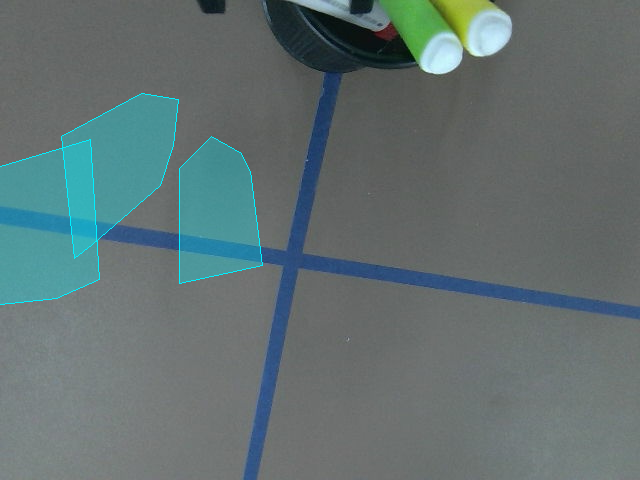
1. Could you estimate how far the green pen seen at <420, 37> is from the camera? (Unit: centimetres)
15.8 cm
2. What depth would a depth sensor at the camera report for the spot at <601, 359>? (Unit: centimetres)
36.5 cm
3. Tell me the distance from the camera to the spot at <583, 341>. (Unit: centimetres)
35.6 cm
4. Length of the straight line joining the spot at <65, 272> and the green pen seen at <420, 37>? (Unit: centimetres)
23.1 cm
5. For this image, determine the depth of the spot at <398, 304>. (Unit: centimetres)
31.7 cm
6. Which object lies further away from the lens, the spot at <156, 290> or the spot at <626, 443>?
the spot at <626, 443>
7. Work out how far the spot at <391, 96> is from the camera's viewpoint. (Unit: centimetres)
27.7 cm
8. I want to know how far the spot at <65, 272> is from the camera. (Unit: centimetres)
26.9 cm
